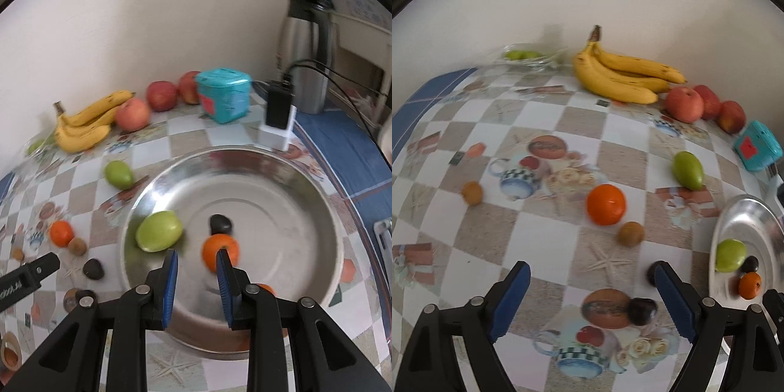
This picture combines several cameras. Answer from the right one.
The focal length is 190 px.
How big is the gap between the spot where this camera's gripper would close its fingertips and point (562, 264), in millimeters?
54

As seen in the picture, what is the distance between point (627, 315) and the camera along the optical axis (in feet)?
0.462

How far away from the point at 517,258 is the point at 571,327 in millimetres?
86

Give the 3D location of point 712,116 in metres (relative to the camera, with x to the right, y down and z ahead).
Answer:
(0.265, -0.180, 0.306)

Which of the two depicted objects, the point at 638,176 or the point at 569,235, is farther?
the point at 638,176

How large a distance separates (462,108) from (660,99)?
397 mm

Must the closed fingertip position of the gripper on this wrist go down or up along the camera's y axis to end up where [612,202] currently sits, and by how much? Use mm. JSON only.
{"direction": "up", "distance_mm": 41}

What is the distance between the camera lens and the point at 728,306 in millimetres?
154

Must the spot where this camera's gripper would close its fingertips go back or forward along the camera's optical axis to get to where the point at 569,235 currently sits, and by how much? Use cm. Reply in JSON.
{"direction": "forward", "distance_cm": 5.7}

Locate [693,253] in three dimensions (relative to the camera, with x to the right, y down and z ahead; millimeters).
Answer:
(125, 66, 186)

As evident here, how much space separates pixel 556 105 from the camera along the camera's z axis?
0.276m

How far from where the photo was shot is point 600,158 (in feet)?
0.764

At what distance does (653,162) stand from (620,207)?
0.347 feet

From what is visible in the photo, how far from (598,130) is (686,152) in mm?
126

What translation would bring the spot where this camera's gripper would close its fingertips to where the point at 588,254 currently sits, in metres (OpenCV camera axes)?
(-0.001, 0.012, 0.049)

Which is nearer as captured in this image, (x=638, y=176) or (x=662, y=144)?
(x=638, y=176)

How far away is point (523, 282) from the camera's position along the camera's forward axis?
0.094 m

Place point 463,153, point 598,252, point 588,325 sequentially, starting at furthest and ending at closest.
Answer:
point 463,153, point 598,252, point 588,325

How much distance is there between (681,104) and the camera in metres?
0.267

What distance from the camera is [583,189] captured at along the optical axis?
0.686 ft

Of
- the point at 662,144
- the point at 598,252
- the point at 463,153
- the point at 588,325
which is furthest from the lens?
the point at 662,144

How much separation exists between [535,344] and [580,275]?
0.085 metres

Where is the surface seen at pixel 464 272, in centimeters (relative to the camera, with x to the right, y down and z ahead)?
(-13.0, 7.7, 15.0)

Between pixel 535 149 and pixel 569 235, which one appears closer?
pixel 569 235

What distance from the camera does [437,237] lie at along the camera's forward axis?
16.3cm

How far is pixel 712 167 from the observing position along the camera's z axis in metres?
0.254

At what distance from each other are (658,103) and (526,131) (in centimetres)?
25.9
